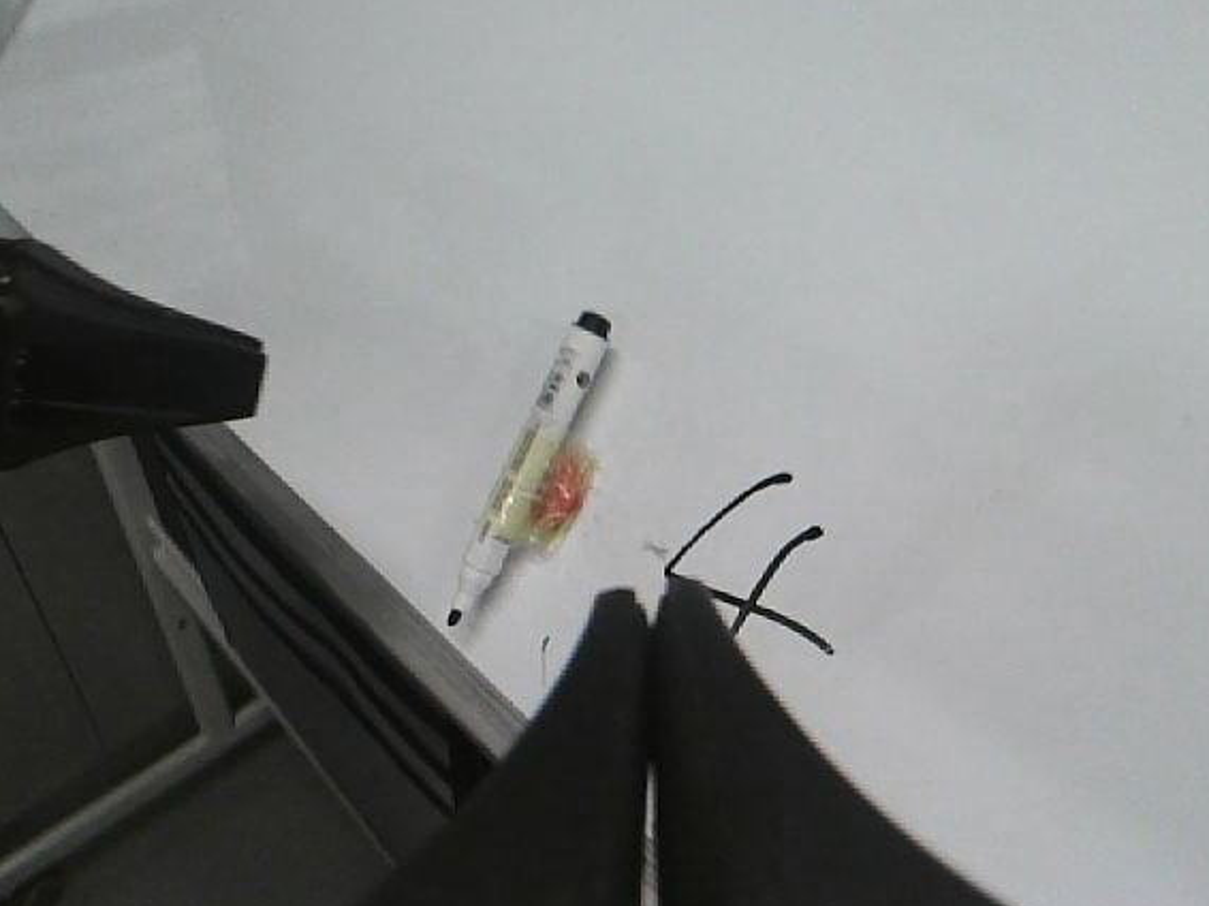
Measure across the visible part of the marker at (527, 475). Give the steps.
Physical span ≈ 12.3 cm
Endpoints: (471, 606), (598, 314)
Span in the image = √((598 − 471)² + (606 − 314)²) = 318 px
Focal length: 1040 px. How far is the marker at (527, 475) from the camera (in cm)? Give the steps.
Depth = focal length × physical span ÷ span in the image = 1040 × 12.3 ÷ 318 = 40.2 cm
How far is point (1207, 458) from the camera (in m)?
0.296
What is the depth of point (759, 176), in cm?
39.9
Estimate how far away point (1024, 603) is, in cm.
31.1
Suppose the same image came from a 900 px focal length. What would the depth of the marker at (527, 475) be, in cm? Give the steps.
Depth = focal length × physical span ÷ span in the image = 900 × 12.3 ÷ 318 = 34.8 cm
